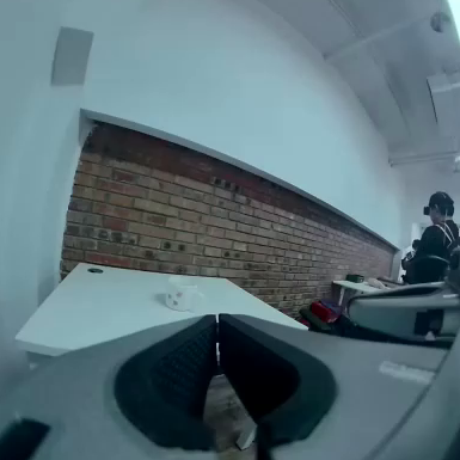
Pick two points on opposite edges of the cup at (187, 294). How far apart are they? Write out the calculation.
Real size: about 12.2 cm
Endpoints: (166, 291), (204, 297)
Size in pixels = sqrt((204 - 166)^2 + (297 - 291)^2) = 38 px
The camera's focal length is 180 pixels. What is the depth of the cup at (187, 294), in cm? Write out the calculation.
Depth = focal length * real size / size in pixels = 180 * 12.2 / 38 = 57.8 cm
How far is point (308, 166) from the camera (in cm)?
115.6
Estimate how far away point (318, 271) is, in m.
1.52
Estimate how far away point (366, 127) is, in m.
1.70
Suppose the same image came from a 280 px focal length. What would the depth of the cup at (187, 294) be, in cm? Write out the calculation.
Depth = focal length * real size / size in pixels = 280 * 12.2 / 38 = 89.9 cm
